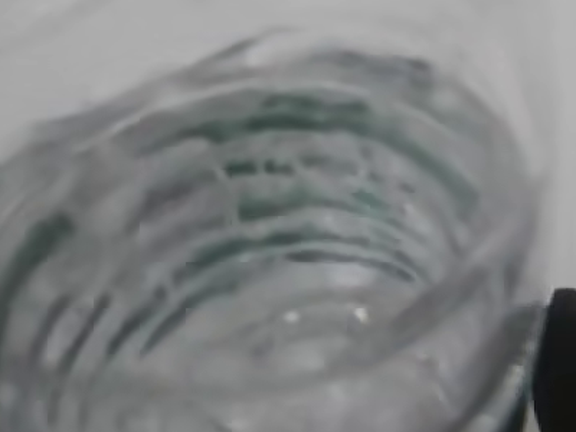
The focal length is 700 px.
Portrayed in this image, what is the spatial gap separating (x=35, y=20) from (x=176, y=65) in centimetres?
7.1

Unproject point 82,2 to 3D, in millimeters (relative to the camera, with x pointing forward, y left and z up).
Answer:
(281, 81, 85)

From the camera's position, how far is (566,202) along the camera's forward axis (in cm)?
17.8

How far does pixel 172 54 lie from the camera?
249 millimetres

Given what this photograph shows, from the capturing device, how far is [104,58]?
0.832 feet

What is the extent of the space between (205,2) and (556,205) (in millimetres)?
158

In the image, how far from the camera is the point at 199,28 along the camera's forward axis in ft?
0.846

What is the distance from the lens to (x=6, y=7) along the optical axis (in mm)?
286

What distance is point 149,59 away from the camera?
249 mm

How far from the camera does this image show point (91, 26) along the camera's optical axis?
0.269 m

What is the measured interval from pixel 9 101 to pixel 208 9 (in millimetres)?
78

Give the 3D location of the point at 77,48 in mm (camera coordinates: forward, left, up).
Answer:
(261, 77, 62)

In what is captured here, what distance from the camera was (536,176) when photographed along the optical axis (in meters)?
0.186
